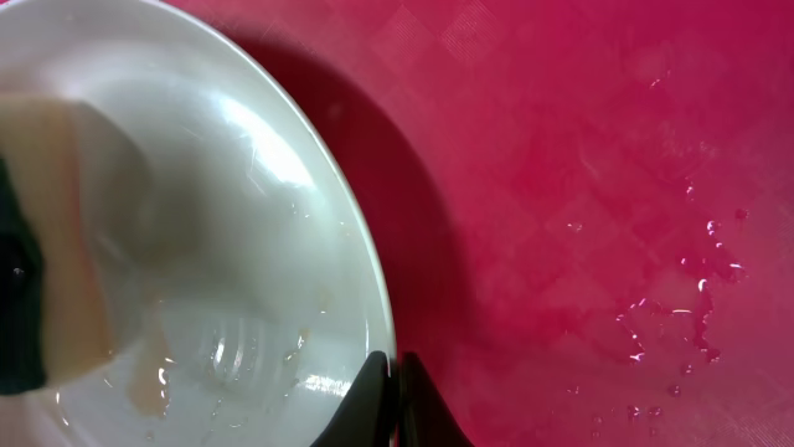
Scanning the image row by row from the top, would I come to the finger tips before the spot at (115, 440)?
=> Yes
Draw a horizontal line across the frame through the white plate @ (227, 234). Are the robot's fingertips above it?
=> No
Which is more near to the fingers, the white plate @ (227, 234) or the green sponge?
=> The white plate
